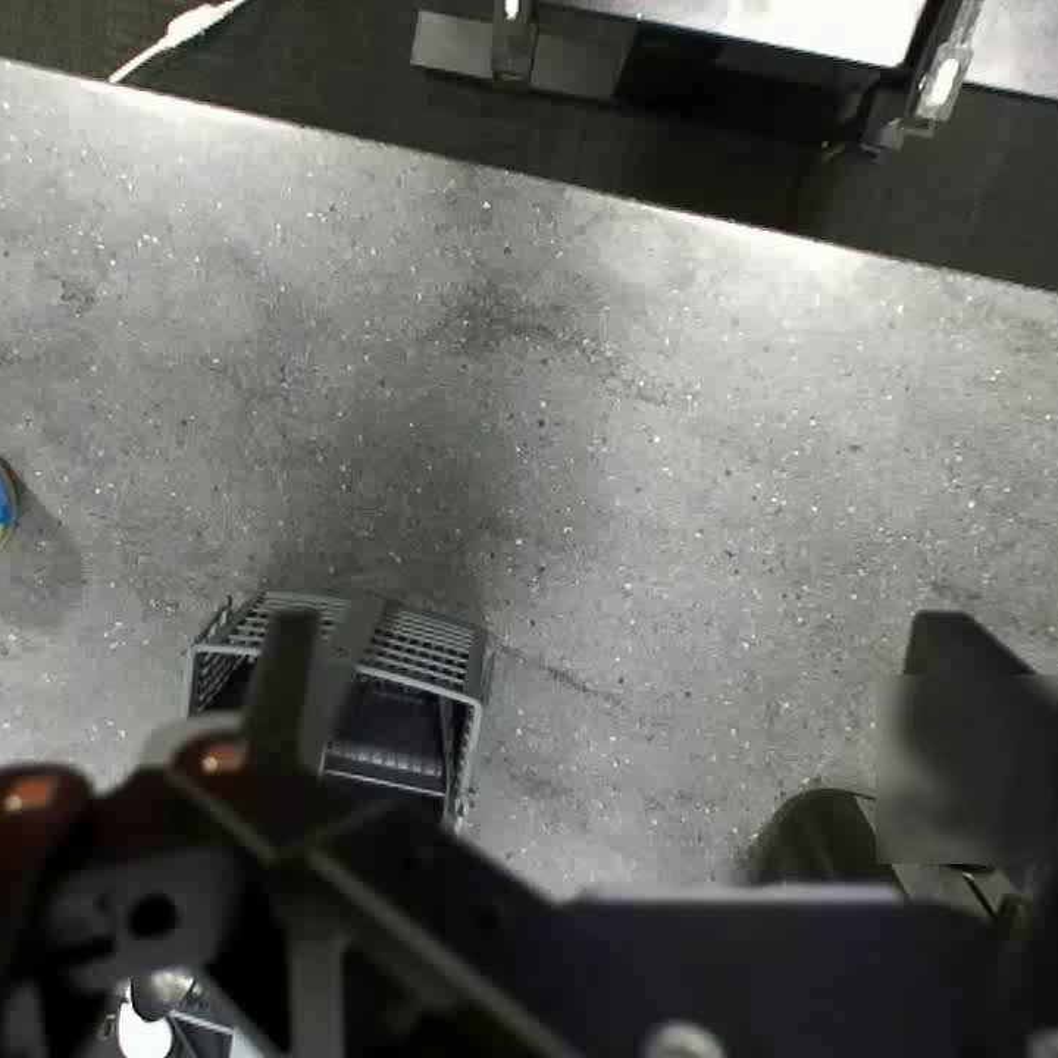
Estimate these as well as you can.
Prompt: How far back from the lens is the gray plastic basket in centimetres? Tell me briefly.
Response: The z-distance from the camera to the gray plastic basket is 60.1 centimeters.

